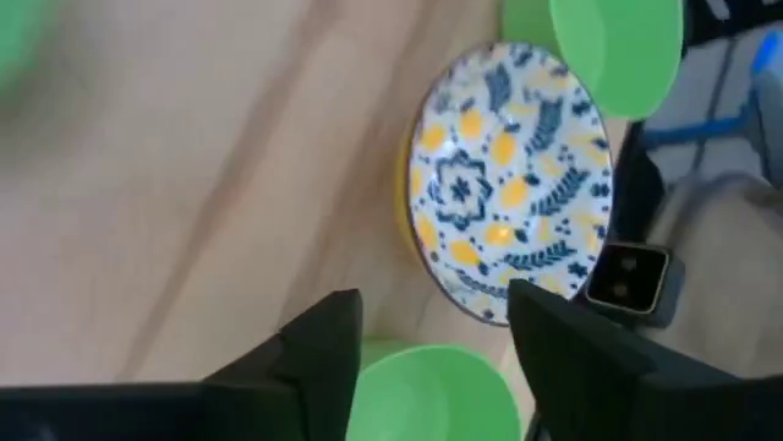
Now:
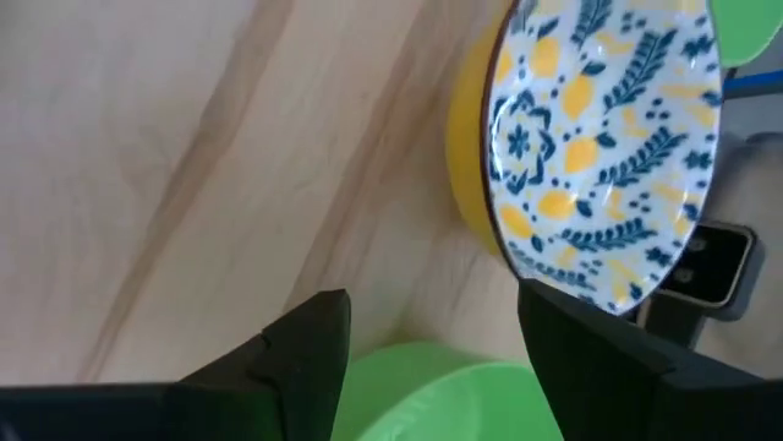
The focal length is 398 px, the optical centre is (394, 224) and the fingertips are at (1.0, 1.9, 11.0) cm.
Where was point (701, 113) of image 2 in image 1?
[596, 154]
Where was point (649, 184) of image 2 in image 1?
[567, 211]
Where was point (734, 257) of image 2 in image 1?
[656, 273]
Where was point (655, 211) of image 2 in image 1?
[574, 233]
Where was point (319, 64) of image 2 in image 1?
[307, 133]
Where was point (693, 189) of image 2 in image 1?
[599, 213]
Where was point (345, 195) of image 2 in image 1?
[328, 227]
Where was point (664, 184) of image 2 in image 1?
[579, 211]
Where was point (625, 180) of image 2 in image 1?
[550, 210]
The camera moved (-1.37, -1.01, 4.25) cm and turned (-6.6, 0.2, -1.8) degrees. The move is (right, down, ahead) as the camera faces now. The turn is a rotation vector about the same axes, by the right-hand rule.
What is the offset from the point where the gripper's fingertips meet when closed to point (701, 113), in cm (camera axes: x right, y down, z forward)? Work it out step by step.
Same point in image 1: (596, 154)
Lens distortion: small
Corrected for the turn = (596, 154) rotated by (6.6, -0.2, 1.8) degrees = (602, 112)
Shift in x = 602 - 701 = -99 px
Pixels from centre = 602 - 394 = 208 px
Depth = (focal length * move right - pixels from centre * move ahead) / shift = (398 * (-1.37) - 208 * 4.25) / (-99) = (-545.26 - 884) / (-99) = -1429.26 / (-99) = 14.4 cm
Right of the camera: about 11.3 cm
Down from the camera: about -4.1 cm
From the fingertips = (right, down, depth) - fingertips = (11.3, -4.1, 14.4) - (1.0, 1.9, 11.0) = (10.3, -6.0, 3.4) cm
Between the fingers? no
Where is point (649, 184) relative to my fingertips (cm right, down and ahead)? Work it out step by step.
Same point in image 1: (567, 211)
Lens distortion: small
Corrected for the turn = (567, 211) rotated by (6.6, -0.2, 1.8) degrees = (568, 170)
Shift in x = 568 - 649 = -81 px
Pixels from centre = 568 - 394 = 174 px
Depth = (focal length * move right - pixels from centre * move ahead) / shift = (398 * (-1.37) - 174 * 4.25) / (-81) = (-545.26 - 739.5) / (-81) = -1284.76 / (-81) = 15.9 cm
Right of the camera = (x - centre x) * depth / focal length = (649 - 394) * 15.9 / 398 = 10.2 cm
Down from the camera = (y - centre y) * depth / focal length = (184 - 224) * 15.9 / 398 = -1.6 cm
From the fingertips = (right, down, depth) - fingertips = (10.2, -1.6, 15.9) - (1.0, 1.9, 11.0) = (9.2, -3.5, 4.9) cm
Between the fingers? no
